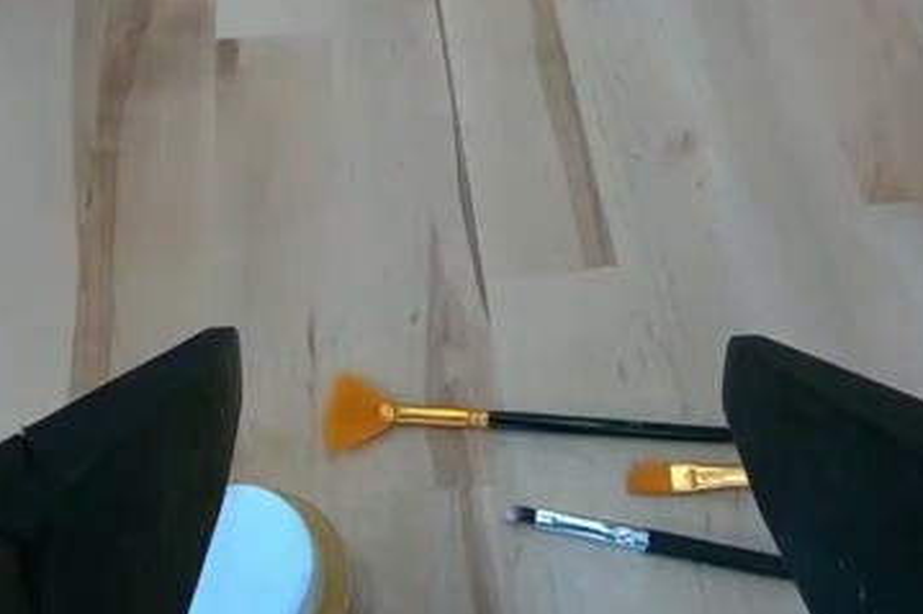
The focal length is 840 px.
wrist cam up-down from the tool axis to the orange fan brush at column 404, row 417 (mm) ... 83 down
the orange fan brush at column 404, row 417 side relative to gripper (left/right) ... left
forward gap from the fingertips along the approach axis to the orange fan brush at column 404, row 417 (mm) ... 115
